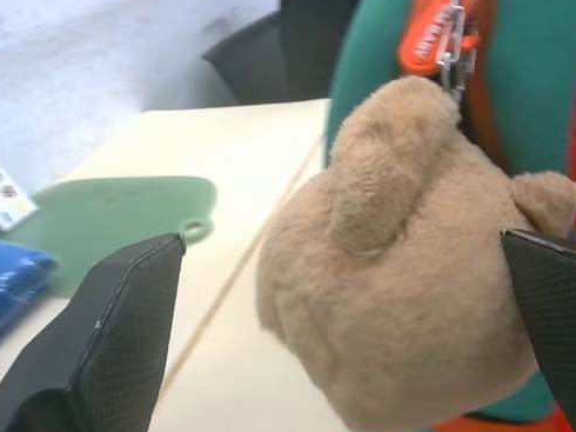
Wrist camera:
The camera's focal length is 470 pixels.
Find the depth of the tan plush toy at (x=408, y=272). 9.2 cm.
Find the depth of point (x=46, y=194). 62.7 cm.
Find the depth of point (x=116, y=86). 75.5 cm.
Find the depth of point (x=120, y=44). 75.6 cm.
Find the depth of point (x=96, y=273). 7.6 cm.
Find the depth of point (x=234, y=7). 91.5 cm.
